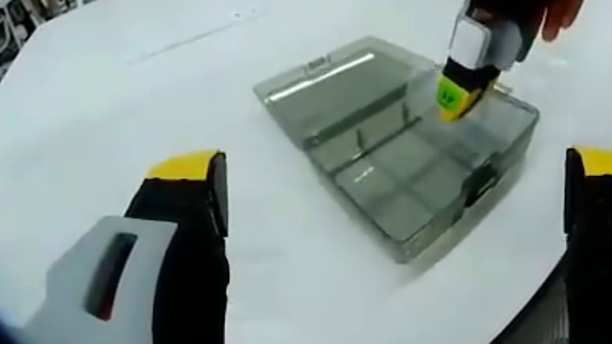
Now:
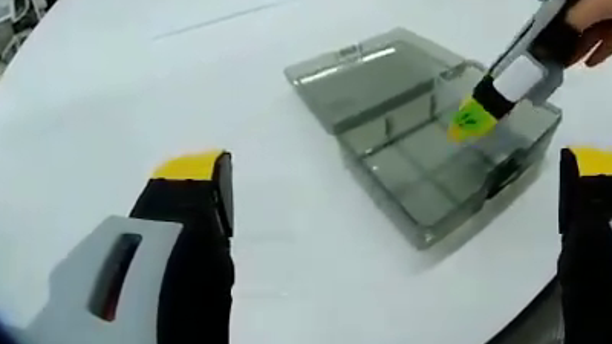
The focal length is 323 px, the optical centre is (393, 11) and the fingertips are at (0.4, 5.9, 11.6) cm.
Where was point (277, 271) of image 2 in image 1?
[262, 294]
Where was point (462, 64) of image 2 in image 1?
[433, 68]
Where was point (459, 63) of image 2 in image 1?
[430, 67]
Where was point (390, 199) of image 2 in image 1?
[364, 215]
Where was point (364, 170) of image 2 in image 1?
[336, 187]
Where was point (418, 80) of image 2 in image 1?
[388, 88]
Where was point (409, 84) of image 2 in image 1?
[379, 94]
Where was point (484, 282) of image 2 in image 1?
[467, 295]
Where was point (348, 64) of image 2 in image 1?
[318, 77]
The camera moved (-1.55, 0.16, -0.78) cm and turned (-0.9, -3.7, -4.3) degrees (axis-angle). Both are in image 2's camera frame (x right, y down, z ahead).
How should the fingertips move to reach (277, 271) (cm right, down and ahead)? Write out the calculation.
Match in image 1: (262, 294)
Lens distortion: too large to triangulate
Depth ≈ 15.7 cm
Right of the camera ≈ -8.0 cm
Down from the camera ≈ 17.9 cm
Offset = (right, down, depth) − fingertips = (-8.0, 17.9, 15.7) − (0.4, 5.9, 11.6) = (-8.4, 12.0, 4.1) cm
If I closed now, would that point be between the fingertips? no
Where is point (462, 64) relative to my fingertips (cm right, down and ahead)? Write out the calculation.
Match in image 1: (433, 68)
Lens distortion: too large to triangulate
Depth ≈ 31.4 cm
Right of the camera ≈ 6.9 cm
Down from the camera ≈ 5.3 cm
Offset = (right, down, depth) − fingertips = (6.9, 5.3, 31.4) − (0.4, 5.9, 11.6) = (6.5, -0.6, 19.8) cm
If I closed now, would that point be between the fingertips? no
